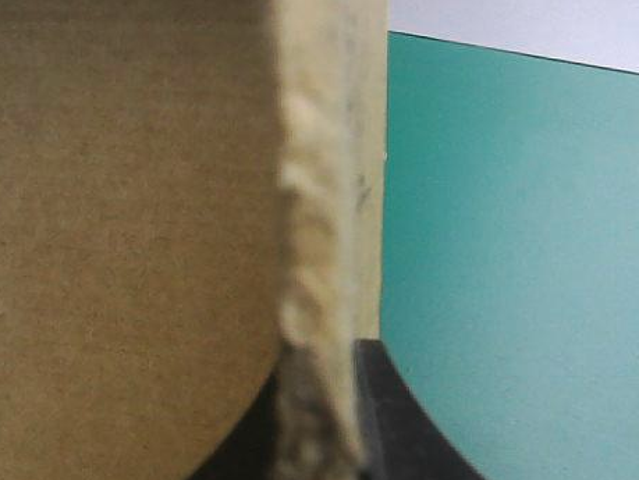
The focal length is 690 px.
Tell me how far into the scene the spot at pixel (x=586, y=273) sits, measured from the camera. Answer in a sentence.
The camera sees the spot at pixel (x=586, y=273) at a depth of 41.7 cm.

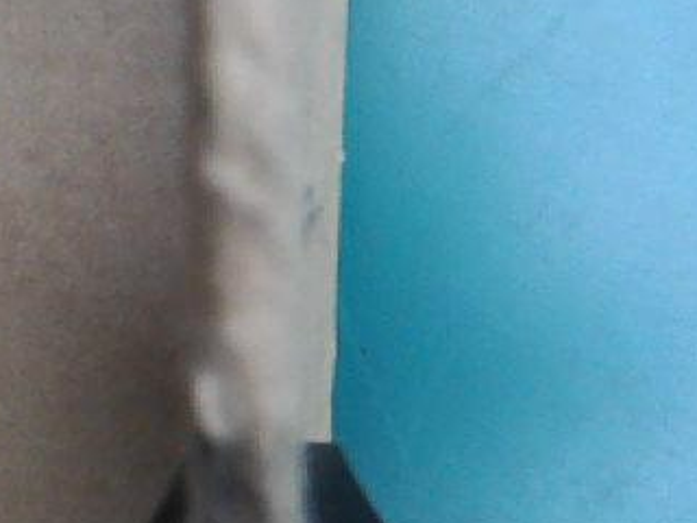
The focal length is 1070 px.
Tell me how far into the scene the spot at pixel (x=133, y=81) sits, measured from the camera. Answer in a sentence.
The camera sees the spot at pixel (x=133, y=81) at a depth of 18.3 cm.

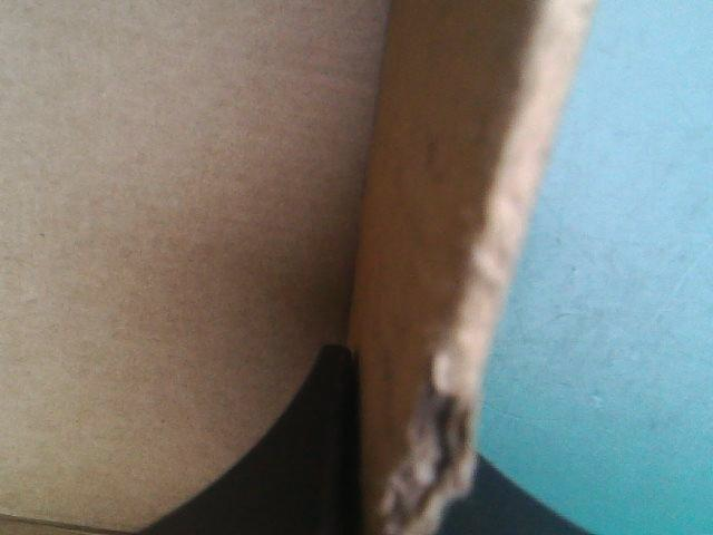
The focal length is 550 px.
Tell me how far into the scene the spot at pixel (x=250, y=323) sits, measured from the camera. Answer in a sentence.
The camera sees the spot at pixel (x=250, y=323) at a depth of 15.1 cm.

